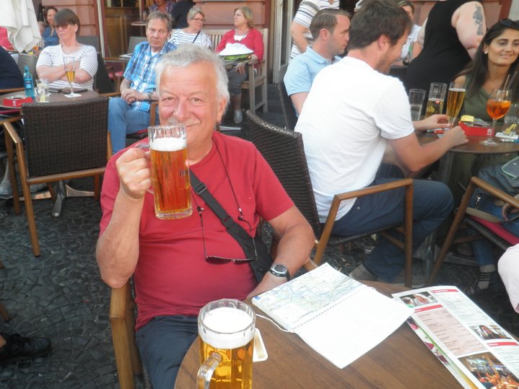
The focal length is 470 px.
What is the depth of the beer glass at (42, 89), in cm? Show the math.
Edges: (41, 79), (41, 102)
True size ≈ 14.3 cm
Size in the image = 102 - 79 = 23 px
Depth = focal length × true size / size in the image = 470 × 14.3 / 23 = 292.2 cm
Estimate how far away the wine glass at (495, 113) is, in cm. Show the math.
Edges: (504, 88), (483, 144)
True size ≈ 26.2 cm
Size in the image = √((504 - 483)² + (144 - 88)²) = 60 px
Depth = focal length × true size / size in the image = 470 × 26.2 / 60 = 205.2 cm
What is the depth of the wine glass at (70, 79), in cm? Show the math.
Edges: (69, 56), (70, 97)
True size ≈ 26.8 cm
Size in the image = √((70 - 69)² + (97 - 56)²) = 41 px
Depth = focal length × true size / size in the image = 470 × 26.8 / 41 = 307.2 cm
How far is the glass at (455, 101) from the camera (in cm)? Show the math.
Edges: (457, 82), (451, 127)
True size ≈ 22.4 cm
Size in the image = √((457 - 451)² + (127 - 82)²) = 45 px
Depth = focal length × true size / size in the image = 470 × 22.4 / 45 = 234.0 cm
